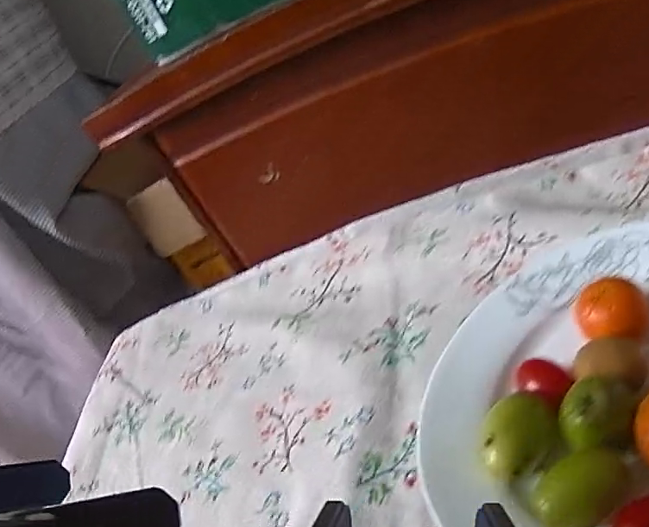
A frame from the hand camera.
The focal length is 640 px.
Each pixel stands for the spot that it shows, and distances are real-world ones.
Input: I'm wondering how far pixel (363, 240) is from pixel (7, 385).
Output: Roughly 17.6 inches in a straight line.
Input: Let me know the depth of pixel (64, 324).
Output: Maybe 23.6 inches.
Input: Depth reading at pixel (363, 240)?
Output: The depth is 16.4 inches.
